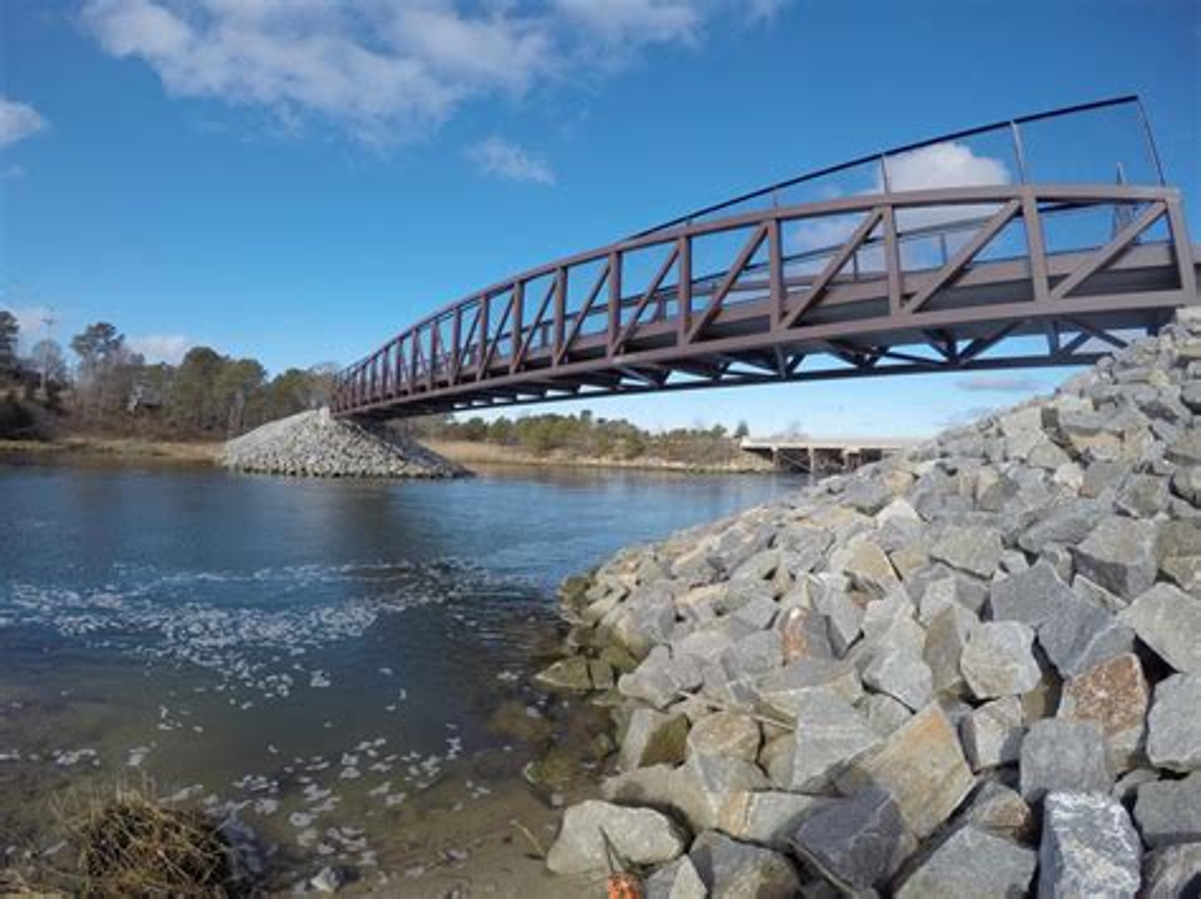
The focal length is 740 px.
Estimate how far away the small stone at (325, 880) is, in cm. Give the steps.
Endpoints: (309, 880), (341, 880)
Real size ≈ 22.5 cm
Size in pixels = 341 - 309 = 32 px
Distance from the camera = focal length · real size / size in pixels = 740 · 22.5 / 32 = 520.3 cm
